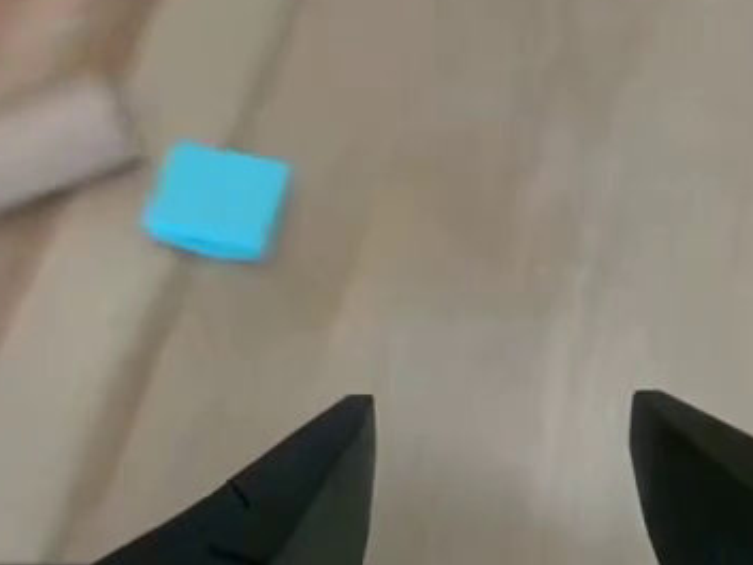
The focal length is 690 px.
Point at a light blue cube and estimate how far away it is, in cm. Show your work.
Location: (214, 203)
Edge pixels: (156, 184), (277, 218)
Size in the image = sqrt((277 - 156)^2 + (218 - 184)^2) = 126 px
Real size: about 3.7 cm
Depth = focal length * real size / size in the image = 690 * 3.7 / 126 = 20.3 cm
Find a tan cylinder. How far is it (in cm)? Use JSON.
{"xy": [54, 141], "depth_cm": 19.5}
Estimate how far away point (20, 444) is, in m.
0.20
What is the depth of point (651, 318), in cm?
20.7
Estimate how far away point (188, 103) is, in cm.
22.5
